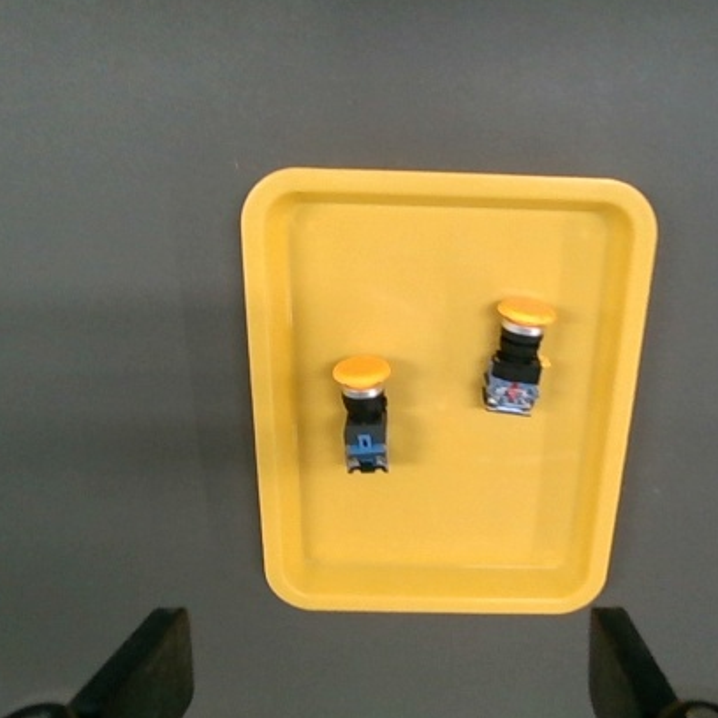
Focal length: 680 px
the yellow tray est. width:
0.266m
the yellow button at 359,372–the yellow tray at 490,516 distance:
0.167m
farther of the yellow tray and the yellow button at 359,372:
the yellow tray
